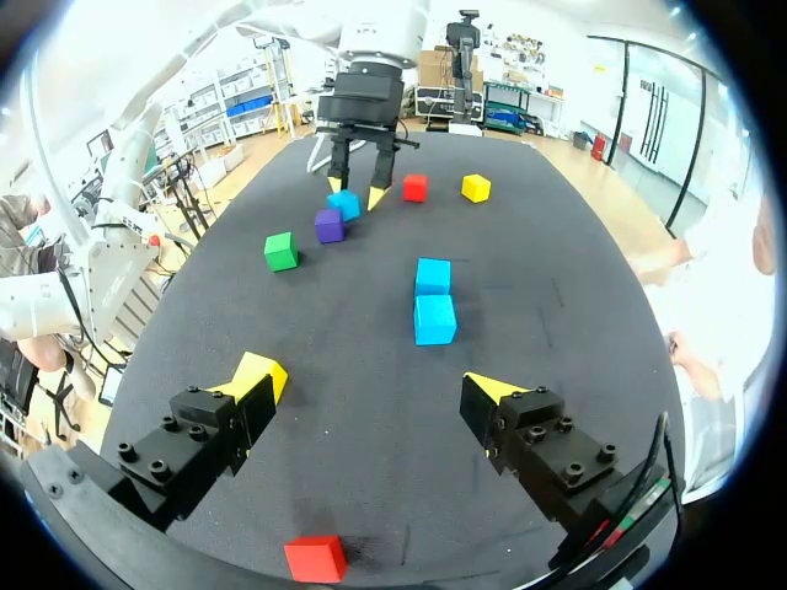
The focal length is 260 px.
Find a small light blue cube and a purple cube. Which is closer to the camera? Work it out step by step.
Small light blue cube: pixel (433, 316), depth ~ 19.6 cm
Purple cube: pixel (328, 226), depth ~ 29.1 cm
Comparison: 19.6 < 29.1
Answer: small light blue cube
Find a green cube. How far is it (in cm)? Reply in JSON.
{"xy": [279, 246], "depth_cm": 26.5}
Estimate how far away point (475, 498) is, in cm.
12.5
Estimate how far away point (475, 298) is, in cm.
24.1
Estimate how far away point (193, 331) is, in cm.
23.2
